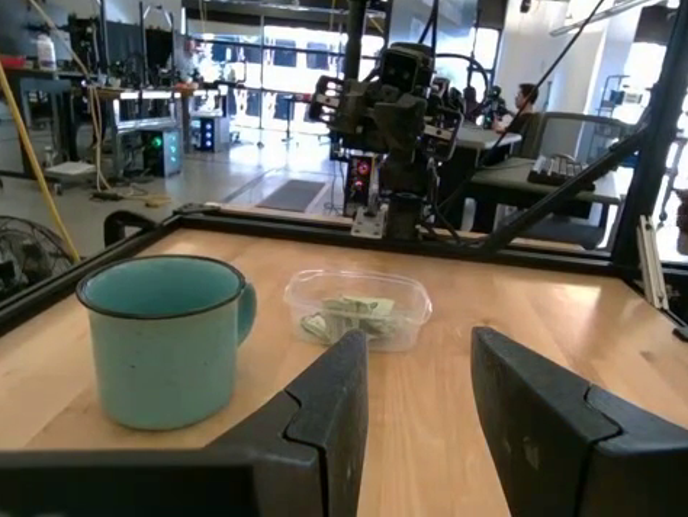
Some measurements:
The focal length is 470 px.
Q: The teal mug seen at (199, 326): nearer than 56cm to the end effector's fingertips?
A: yes
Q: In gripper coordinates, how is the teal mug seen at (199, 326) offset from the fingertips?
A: left by 12.5cm, down by 9.1cm and forward by 18.0cm
